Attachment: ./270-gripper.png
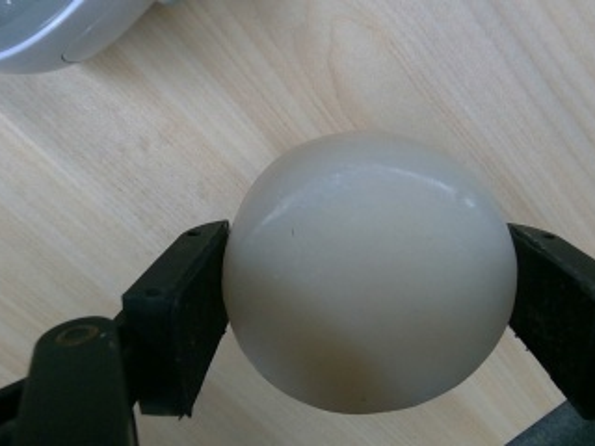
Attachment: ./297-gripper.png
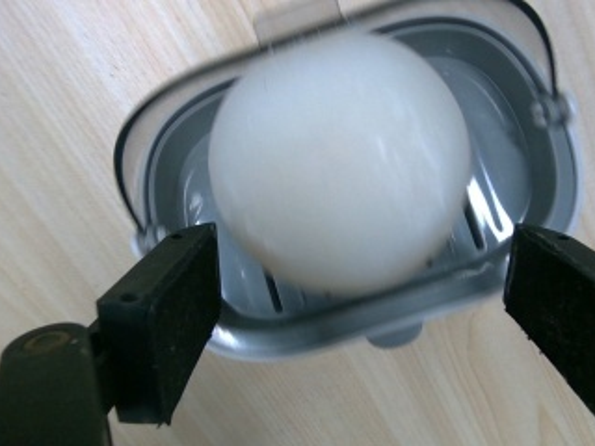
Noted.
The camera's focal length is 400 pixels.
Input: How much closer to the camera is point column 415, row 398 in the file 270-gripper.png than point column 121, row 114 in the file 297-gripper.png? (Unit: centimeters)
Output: 7.8 cm
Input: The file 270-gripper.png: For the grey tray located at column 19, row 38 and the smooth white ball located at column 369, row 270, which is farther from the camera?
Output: The grey tray
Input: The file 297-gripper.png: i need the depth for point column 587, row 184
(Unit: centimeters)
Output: 15.7 cm
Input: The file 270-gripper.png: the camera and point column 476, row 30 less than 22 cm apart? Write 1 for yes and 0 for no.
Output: 1
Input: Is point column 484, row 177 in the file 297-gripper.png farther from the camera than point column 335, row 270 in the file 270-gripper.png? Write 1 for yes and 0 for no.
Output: 1
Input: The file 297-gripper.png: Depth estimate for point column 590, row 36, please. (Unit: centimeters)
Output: 14.2 cm
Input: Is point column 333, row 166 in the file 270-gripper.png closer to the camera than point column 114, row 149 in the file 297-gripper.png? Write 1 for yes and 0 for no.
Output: 1
